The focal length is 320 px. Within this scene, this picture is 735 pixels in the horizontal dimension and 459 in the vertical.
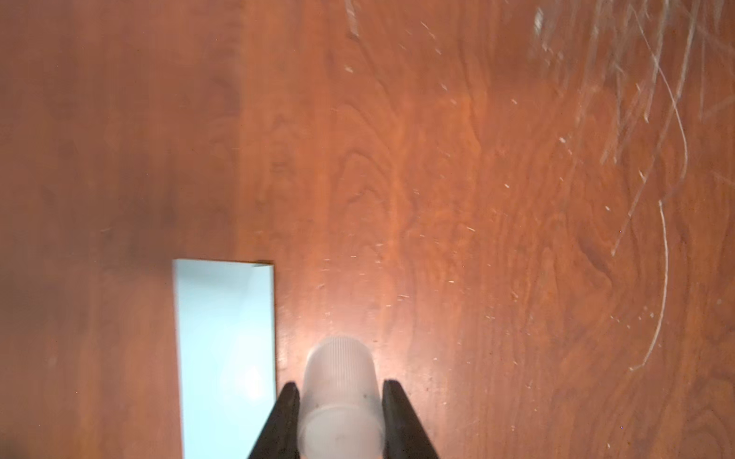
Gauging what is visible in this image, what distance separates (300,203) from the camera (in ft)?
0.930

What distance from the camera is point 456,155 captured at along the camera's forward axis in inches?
10.17

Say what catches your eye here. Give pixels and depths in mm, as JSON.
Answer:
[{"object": "translucent cap", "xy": [341, 424], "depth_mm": 82}]

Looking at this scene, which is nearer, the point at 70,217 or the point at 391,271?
the point at 391,271

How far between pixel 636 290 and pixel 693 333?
4.4 cm

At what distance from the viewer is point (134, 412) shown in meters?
0.339

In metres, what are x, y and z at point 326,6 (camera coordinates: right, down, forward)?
(-0.036, -0.178, 0.262)

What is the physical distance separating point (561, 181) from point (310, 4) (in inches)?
9.58

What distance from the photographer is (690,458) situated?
25.6 cm

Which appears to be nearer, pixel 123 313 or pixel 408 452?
pixel 408 452

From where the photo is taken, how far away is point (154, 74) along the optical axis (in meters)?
0.295

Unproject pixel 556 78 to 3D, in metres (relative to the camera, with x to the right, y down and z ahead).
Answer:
(0.137, -0.104, 0.242)

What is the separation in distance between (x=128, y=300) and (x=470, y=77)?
39.3cm

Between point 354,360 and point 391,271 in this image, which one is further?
point 391,271

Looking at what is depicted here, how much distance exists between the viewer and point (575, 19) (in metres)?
0.236

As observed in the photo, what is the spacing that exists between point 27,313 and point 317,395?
486mm

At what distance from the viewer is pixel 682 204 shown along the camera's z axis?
239 millimetres

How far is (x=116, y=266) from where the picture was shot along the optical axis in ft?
1.063
